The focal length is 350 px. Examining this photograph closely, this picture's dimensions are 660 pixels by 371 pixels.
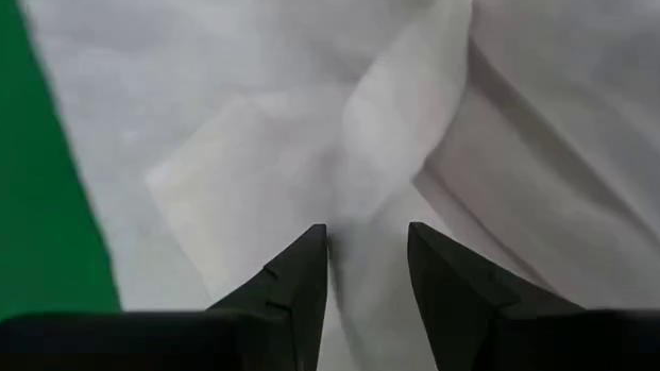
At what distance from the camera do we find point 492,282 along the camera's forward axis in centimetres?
6.9

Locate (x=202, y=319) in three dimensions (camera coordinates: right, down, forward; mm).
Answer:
(-13, 14, 35)

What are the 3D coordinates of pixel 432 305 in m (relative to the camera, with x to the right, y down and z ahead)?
(0.026, 0.030, 0.086)

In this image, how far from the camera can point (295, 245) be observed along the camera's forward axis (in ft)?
0.29

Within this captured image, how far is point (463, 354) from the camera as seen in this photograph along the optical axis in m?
0.07

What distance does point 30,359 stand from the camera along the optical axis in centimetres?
3.4

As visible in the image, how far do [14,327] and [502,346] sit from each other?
67mm

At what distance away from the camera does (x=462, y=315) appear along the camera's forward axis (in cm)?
7.1

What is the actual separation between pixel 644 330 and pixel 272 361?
4.5cm

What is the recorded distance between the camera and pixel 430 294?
8.6cm

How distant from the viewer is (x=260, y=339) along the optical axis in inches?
1.75

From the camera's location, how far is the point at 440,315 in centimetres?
8.1

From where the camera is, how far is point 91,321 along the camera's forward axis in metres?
0.03

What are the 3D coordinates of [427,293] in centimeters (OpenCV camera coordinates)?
(2.5, 2.8, 8.8)
